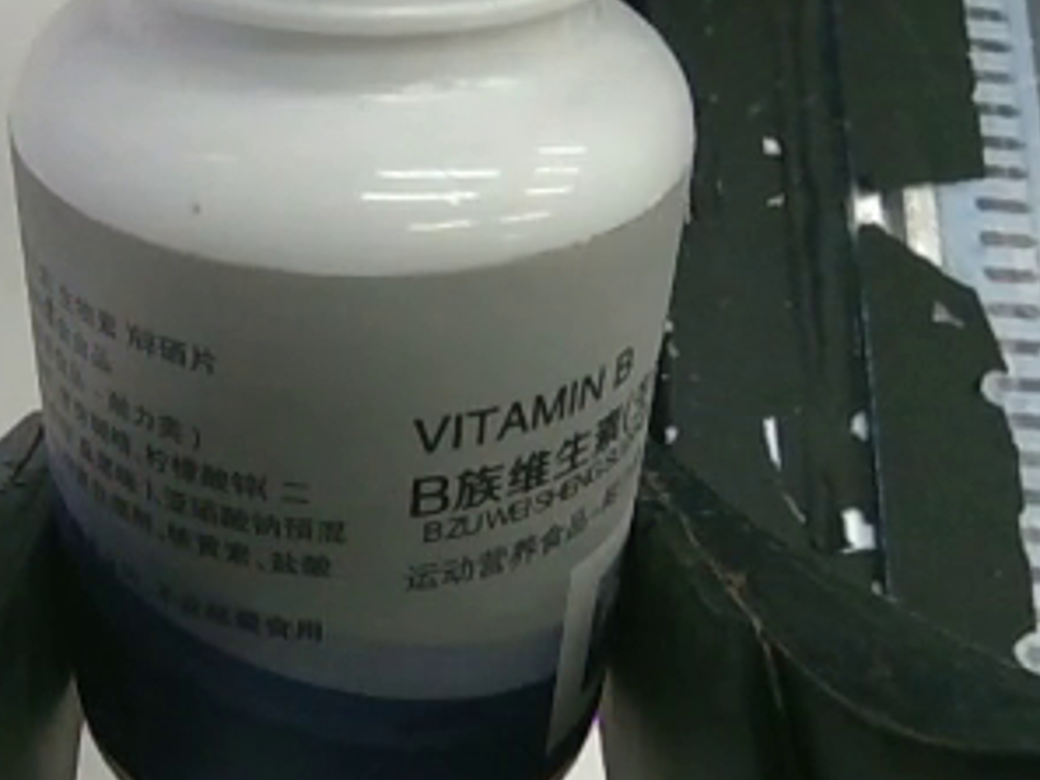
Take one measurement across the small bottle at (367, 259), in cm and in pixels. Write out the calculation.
Real span ≈ 4.6 cm
Edges: (18, 212), (667, 300)
Apparent span = sqrt((667 - 18)^2 + (300 - 212)^2) = 655 px
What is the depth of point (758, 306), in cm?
39.3
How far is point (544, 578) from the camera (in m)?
0.10
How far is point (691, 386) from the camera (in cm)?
38.3
